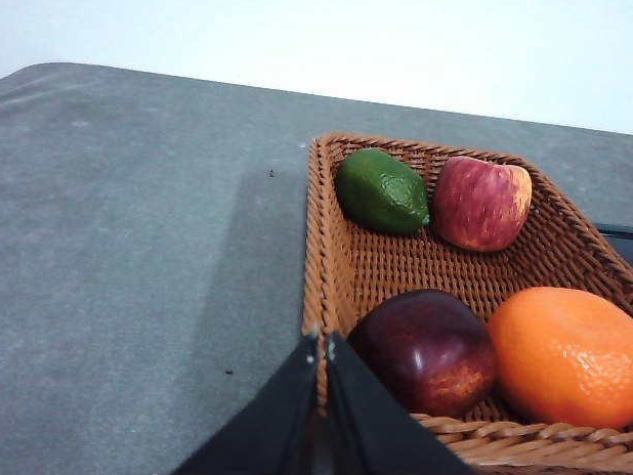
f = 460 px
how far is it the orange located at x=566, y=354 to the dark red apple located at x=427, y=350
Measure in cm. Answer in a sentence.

The distance from the orange located at x=566, y=354 to the dark red apple located at x=427, y=350 is 6.6 cm.

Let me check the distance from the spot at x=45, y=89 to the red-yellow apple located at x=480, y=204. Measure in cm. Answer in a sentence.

The real-world distance between the spot at x=45, y=89 and the red-yellow apple located at x=480, y=204 is approximately 54.2 cm.

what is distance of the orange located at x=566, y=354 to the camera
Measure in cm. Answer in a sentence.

From the lens, the orange located at x=566, y=354 is about 20.7 cm away.

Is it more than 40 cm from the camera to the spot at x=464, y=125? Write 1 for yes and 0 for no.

1

